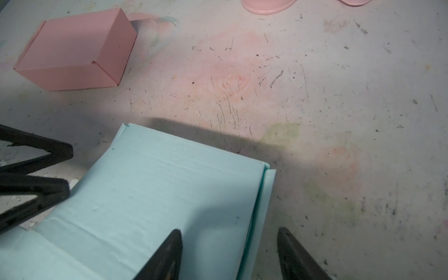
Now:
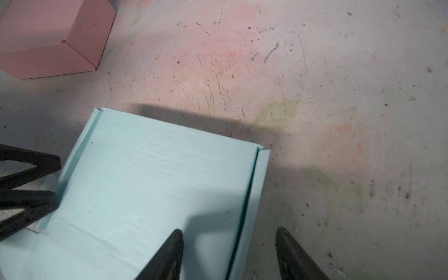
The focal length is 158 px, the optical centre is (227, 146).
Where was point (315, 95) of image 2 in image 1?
[314, 118]
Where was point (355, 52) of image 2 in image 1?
[351, 82]
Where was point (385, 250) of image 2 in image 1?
[373, 260]
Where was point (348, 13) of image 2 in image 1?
[345, 47]
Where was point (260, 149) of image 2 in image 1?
[267, 167]
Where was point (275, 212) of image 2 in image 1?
[278, 222]
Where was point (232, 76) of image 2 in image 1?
[241, 98]
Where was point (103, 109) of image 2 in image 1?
[129, 125]
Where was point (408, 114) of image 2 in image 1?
[395, 140]
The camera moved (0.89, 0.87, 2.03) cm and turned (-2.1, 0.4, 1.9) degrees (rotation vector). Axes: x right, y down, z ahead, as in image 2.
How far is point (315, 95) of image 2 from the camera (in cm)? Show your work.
Same point in image 1: (314, 118)
Lens distortion: small
Corrected for the turn = (314, 118) rotated by (2.1, -0.4, -1.9) degrees = (312, 109)
Disparity in y = 109 - 95 = 14 px
Pixels from centre = 109 - 146 = -37 px
Depth = (focal length * move down - pixels from centre * move ahead) / disparity = (158 * 0.87 - (-37) * 2.03) / 14 = (137.46 - (-75.11)) / 14 = 212.57 / 14 = 15.2 cm
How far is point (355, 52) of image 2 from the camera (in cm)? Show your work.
Same point in image 1: (351, 82)
Lens distortion: small, but non-square pixels can throw off triangulation
Depth ≈ 15.9 cm
